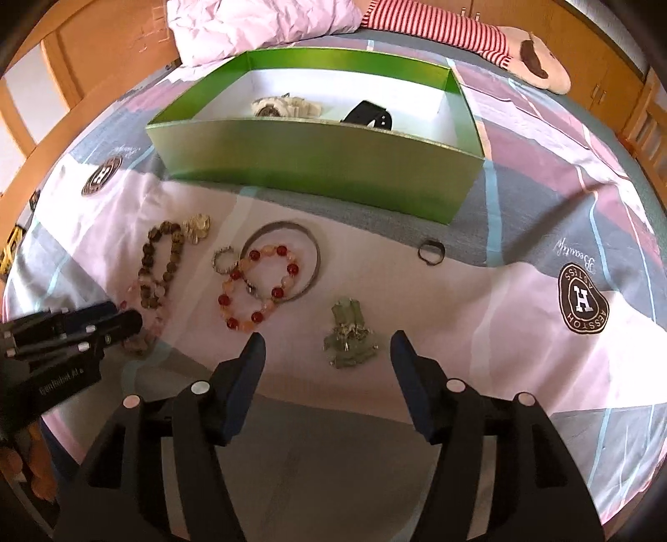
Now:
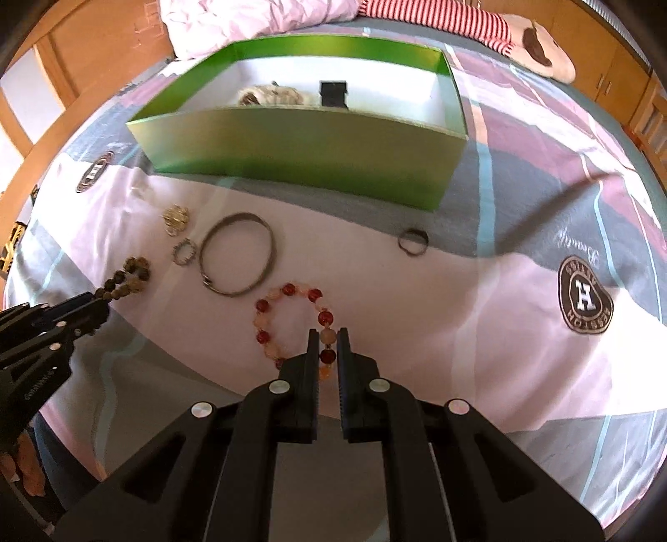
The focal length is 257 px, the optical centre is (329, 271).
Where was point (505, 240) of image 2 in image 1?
[512, 250]
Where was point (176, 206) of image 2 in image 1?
[198, 213]
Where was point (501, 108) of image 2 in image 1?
[502, 123]
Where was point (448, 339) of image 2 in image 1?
[465, 341]
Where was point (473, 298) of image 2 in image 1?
[485, 303]
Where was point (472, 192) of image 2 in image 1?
[480, 206]
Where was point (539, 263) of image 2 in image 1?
[541, 270]
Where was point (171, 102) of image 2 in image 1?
[187, 109]
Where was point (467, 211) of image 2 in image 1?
[476, 223]
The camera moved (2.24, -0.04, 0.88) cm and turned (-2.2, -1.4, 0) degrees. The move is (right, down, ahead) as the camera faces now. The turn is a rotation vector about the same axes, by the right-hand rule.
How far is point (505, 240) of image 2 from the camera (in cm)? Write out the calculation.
In image 1: (512, 250)
Lens distortion: too large to triangulate
Estimated depth ≈ 16.7 cm
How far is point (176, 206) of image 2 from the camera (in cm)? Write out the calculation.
In image 1: (198, 213)
Lens distortion: too large to triangulate
Estimated depth ≈ 18.3 cm
